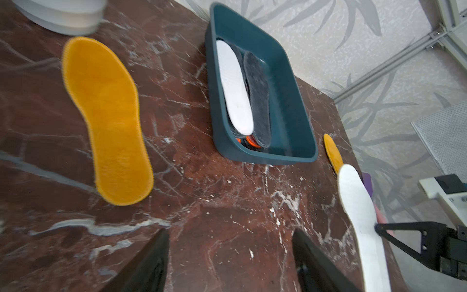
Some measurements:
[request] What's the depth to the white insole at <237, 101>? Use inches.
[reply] 12.2
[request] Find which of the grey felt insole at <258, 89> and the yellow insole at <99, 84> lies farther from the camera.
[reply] grey felt insole
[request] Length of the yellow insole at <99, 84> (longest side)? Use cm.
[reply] 24.0
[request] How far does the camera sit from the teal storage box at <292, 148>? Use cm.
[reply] 40.7
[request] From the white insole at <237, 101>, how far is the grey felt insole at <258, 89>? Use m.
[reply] 0.097
